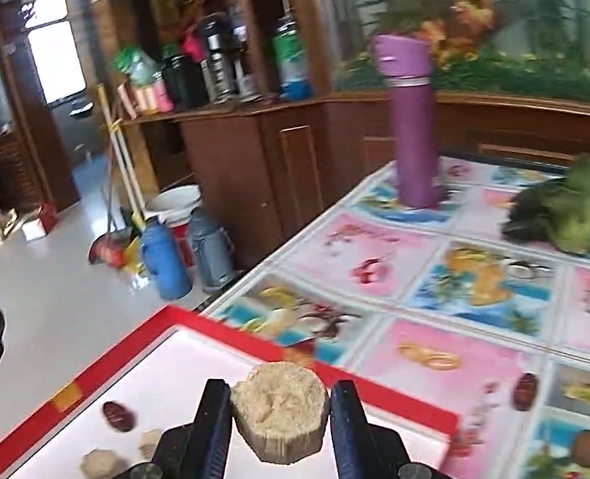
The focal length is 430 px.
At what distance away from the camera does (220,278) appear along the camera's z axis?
1.76 metres

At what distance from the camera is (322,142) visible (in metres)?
1.55

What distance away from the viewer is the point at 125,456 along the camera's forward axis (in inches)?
10.10

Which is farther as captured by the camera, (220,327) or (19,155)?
(19,155)

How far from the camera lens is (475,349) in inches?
12.36

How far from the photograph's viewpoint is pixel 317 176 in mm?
1612

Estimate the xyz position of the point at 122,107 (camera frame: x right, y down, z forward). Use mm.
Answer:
(-819, -653, 1912)

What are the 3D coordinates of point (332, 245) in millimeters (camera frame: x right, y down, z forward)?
(42, 7, 486)

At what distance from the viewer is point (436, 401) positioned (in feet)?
0.92

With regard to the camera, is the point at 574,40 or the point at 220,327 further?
the point at 574,40

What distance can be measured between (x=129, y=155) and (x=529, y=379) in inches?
86.21

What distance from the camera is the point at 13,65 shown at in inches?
108.91

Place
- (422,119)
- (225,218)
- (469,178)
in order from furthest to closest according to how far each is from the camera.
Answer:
1. (225,218)
2. (469,178)
3. (422,119)

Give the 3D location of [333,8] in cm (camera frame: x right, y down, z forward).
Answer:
(13.8, -81.4, 136.4)

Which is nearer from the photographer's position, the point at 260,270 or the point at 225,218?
the point at 260,270

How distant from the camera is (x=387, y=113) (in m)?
1.36

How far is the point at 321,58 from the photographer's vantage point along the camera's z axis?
143.8cm

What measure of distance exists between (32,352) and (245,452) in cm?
181.9

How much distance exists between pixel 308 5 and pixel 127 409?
1427 millimetres

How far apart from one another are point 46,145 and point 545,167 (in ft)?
11.91

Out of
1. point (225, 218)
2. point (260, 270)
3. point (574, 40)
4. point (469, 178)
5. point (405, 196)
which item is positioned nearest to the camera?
point (260, 270)

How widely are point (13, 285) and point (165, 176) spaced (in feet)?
3.99

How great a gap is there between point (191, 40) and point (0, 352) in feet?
6.42
